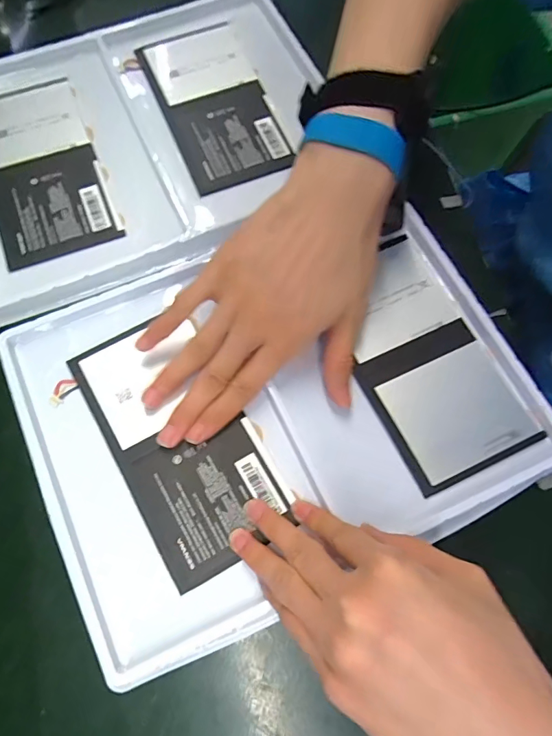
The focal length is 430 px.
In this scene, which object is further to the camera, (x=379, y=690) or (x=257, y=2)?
(x=257, y=2)

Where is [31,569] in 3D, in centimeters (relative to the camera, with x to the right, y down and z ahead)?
(-15.1, 12.4, 24.5)

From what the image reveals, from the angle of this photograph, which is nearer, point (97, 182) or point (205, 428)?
point (205, 428)

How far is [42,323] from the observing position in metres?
0.298

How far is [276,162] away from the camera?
363 mm

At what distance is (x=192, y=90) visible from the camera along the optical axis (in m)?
0.385

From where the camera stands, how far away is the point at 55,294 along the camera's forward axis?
1.002 feet

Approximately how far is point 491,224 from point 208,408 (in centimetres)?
31.8

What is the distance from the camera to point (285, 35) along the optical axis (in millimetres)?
398

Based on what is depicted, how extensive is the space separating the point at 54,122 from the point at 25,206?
0.285 feet

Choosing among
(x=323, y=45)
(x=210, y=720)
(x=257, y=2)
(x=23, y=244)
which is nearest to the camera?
(x=210, y=720)

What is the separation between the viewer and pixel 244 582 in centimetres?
25.8

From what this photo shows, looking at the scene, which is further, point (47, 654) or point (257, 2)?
point (257, 2)

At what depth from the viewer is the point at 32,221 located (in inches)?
12.82

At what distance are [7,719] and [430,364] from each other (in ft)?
1.119

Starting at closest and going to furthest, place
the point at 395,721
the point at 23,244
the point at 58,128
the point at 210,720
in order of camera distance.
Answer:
the point at 395,721 → the point at 210,720 → the point at 23,244 → the point at 58,128

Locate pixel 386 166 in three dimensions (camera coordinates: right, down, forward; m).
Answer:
(0.058, -0.106, 0.245)

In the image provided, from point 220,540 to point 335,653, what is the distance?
10.2cm

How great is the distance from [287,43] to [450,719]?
0.479 metres

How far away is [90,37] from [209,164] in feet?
0.553

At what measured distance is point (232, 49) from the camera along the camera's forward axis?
0.402 meters

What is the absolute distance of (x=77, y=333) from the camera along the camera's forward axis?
30.8cm

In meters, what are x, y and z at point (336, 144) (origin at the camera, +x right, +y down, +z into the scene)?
(0.031, -0.117, 0.241)
